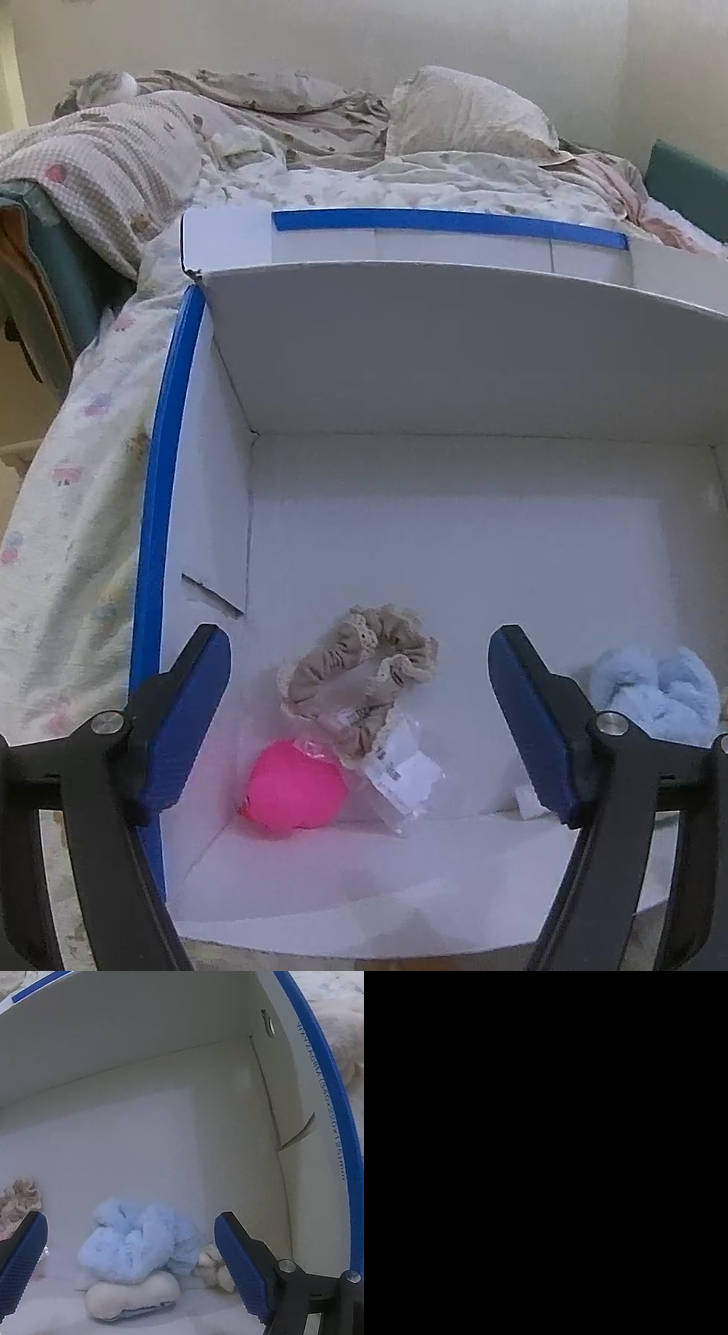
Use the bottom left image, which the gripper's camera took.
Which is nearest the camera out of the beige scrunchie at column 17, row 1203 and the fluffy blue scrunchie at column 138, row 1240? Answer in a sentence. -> Comparing the beige scrunchie at column 17, row 1203 and the fluffy blue scrunchie at column 138, row 1240, the smaller distance from the camera belongs to the fluffy blue scrunchie.
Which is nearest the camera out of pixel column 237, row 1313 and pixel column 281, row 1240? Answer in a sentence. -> Comparing pixel column 237, row 1313 and pixel column 281, row 1240, the smaller distance from the camera belongs to pixel column 237, row 1313.
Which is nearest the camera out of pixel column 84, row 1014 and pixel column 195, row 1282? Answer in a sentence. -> Comparing pixel column 84, row 1014 and pixel column 195, row 1282, the smaller distance from the camera belongs to pixel column 84, row 1014.
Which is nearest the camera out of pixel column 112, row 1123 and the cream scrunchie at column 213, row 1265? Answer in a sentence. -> Comparing pixel column 112, row 1123 and the cream scrunchie at column 213, row 1265, the smaller distance from the camera belongs to the cream scrunchie at column 213, row 1265.
